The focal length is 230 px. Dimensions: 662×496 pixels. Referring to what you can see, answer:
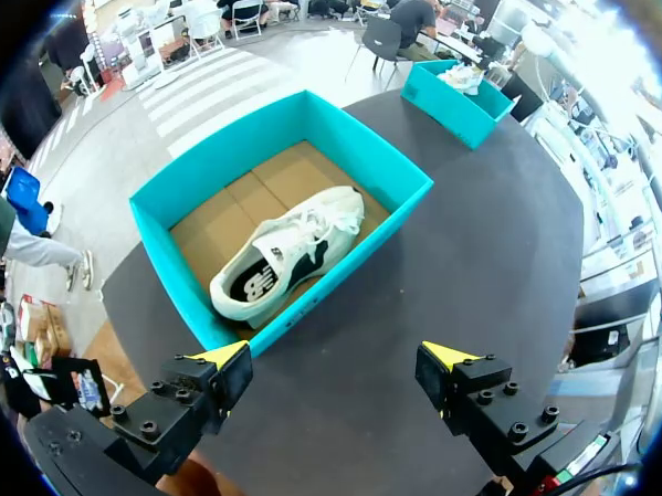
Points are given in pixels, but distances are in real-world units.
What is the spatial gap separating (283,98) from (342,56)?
285.0 cm

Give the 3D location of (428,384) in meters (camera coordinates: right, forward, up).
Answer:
(0.044, 0.086, -0.061)

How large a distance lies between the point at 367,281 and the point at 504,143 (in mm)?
804

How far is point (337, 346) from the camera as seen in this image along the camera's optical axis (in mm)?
355

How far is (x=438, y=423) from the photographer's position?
313 millimetres

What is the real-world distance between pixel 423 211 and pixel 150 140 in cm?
223.6

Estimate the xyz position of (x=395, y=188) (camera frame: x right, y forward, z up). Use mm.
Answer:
(112, 390, 105)

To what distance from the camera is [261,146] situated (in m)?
0.419

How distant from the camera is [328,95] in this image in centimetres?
181.1

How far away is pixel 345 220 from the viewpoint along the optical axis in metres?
0.342

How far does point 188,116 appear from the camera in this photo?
1.580m

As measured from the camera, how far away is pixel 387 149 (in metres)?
0.342

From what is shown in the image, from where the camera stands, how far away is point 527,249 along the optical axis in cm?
48.0

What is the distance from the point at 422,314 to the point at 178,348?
442 mm

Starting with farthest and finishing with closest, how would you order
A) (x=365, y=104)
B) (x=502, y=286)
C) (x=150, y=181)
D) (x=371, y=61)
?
(x=371, y=61) → (x=365, y=104) → (x=502, y=286) → (x=150, y=181)

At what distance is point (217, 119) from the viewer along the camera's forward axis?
1.575m

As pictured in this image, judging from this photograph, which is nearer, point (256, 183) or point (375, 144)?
point (375, 144)

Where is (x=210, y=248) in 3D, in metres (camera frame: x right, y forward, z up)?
(-0.217, 0.383, 0.002)

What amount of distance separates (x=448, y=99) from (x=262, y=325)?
2.418ft

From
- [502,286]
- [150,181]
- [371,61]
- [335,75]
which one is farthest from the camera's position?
[371,61]

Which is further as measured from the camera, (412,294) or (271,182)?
(271,182)

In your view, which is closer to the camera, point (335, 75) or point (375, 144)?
point (375, 144)

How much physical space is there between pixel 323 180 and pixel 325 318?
10.44 inches
